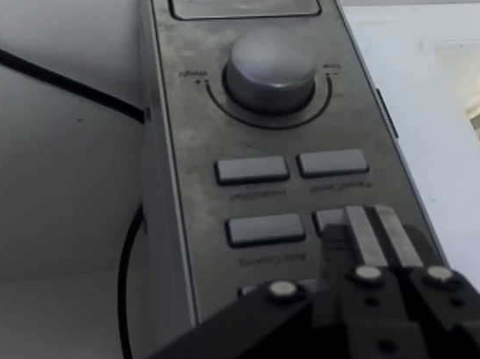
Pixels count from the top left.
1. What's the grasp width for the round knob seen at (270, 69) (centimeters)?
Roughly 3.0 centimeters
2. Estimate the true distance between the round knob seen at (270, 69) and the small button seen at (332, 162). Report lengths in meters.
Roughly 0.039 meters
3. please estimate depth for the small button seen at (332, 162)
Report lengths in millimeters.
Roughly 193 millimeters
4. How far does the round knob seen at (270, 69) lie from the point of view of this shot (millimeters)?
Roughly 202 millimeters
